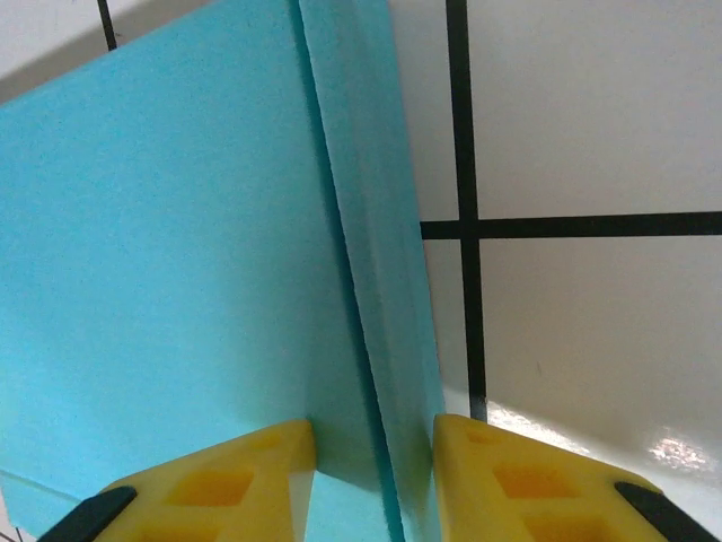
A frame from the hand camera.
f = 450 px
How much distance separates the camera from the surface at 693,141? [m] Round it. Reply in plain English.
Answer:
0.07 m.
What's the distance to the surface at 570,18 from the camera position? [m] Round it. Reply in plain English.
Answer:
0.07 m.
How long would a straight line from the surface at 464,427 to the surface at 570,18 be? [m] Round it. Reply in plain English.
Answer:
approx 0.07 m
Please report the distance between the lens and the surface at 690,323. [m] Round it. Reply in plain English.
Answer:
Depth: 0.08 m.
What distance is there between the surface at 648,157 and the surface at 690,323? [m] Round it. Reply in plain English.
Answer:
Around 0.03 m.
